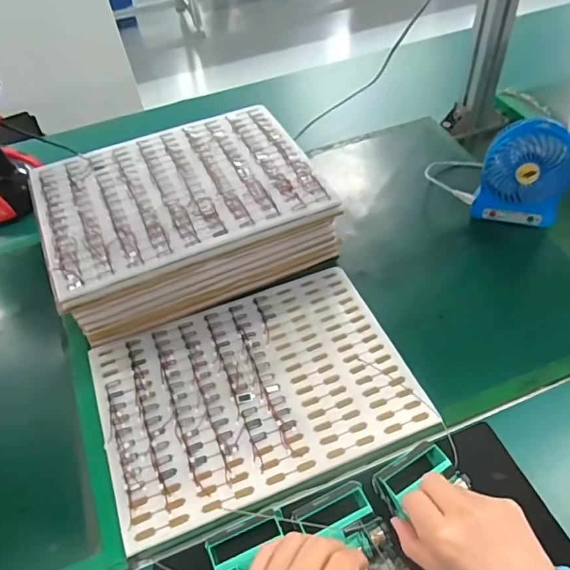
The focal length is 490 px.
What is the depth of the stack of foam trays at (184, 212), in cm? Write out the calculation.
Endpoints: (52, 292), (340, 202)
Actual size ≈ 38.5 cm
Size in the image = √((340 - 52)² + (292 - 202)²) = 302 px
Distance from the camera = focal length × actual size / size in the image = 490 × 38.5 / 302 = 62.5 cm
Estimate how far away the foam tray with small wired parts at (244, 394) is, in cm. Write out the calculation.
Endpoints: (112, 490), (406, 363)
Actual size ≈ 34.7 cm
Size in the image = √((406 - 112)² + (490 - 363)²) = 320 px
Distance from the camera = focal length × actual size / size in the image = 490 × 34.7 / 320 = 53.1 cm
